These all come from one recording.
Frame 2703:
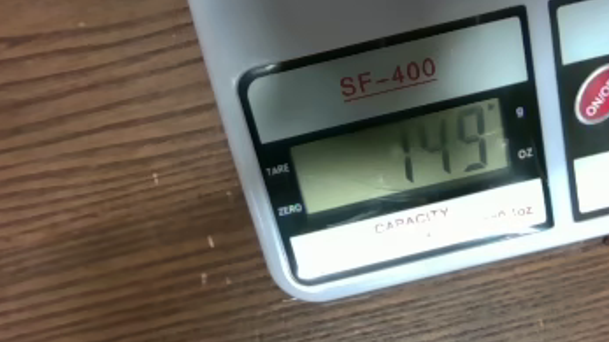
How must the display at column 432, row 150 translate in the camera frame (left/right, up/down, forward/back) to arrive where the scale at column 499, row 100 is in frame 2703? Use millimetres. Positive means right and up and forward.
(16, 12, -3)
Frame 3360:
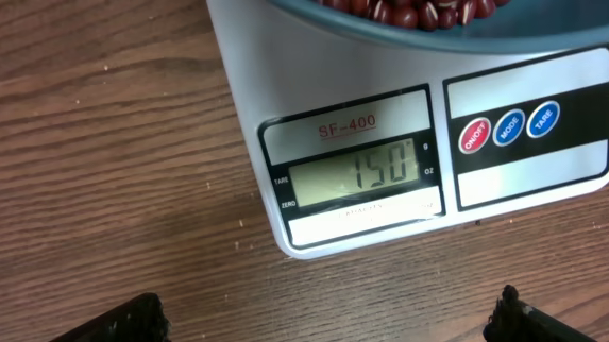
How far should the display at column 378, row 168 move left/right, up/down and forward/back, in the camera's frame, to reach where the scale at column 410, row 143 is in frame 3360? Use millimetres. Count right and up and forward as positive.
(13, 10, -2)
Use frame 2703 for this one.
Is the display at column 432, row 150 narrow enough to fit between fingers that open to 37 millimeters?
Yep.
